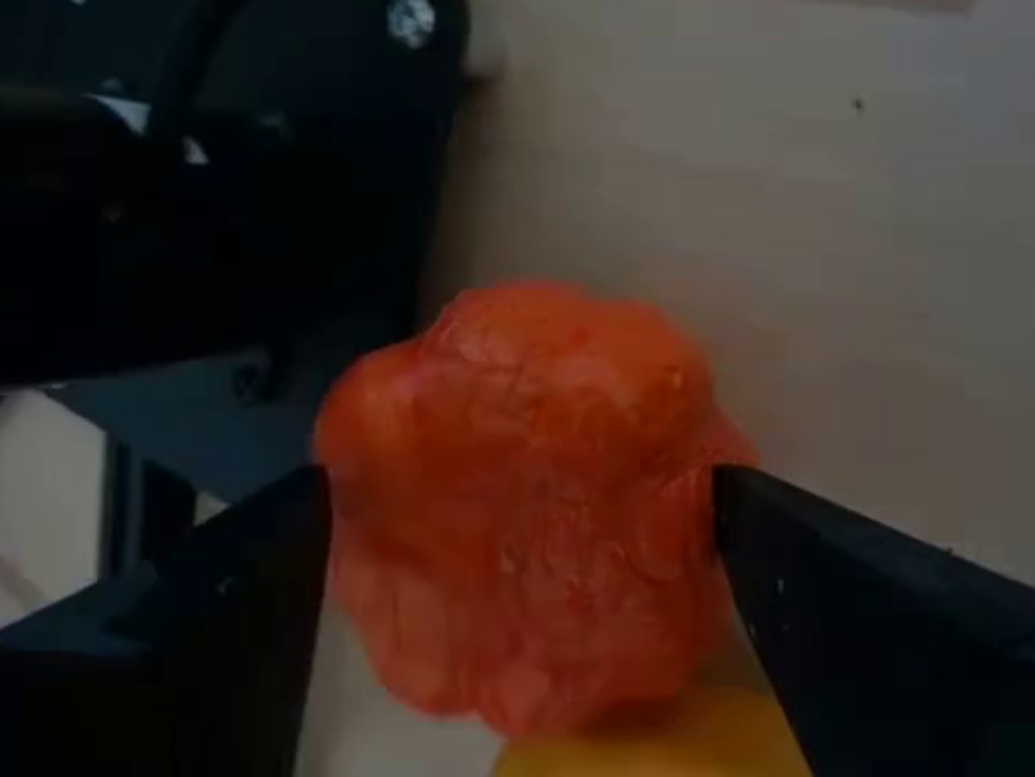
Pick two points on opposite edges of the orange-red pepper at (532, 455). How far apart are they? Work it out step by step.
True span ≈ 7.1 cm
Opposite edges: (480, 718), (566, 286)
Apparent span = sqrt((566 - 480)^2 + (718 - 286)^2) = 440 px
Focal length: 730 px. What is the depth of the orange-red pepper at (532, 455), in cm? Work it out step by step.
Distance = focal length * true span / apparent span = 730 * 7.1 / 440 = 11.8 cm
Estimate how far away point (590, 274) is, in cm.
15.2
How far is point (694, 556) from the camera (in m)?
0.11
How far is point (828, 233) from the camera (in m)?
0.13
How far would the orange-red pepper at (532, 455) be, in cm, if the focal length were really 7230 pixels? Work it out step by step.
Distance = focal length * true span / apparent span = 7230 * 7.1 / 440 = 116.7 cm
